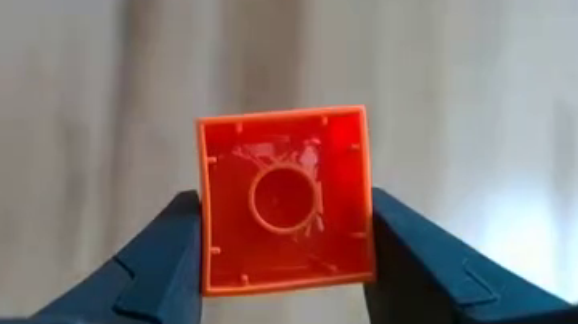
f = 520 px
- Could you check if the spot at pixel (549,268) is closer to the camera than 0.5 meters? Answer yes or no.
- Yes
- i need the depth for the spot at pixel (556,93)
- Roughly 0.317 meters.
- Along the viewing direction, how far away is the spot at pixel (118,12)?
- The depth is 0.195 meters.
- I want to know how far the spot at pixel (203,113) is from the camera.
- It's 0.215 meters away.
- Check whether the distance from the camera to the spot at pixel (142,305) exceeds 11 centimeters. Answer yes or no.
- No
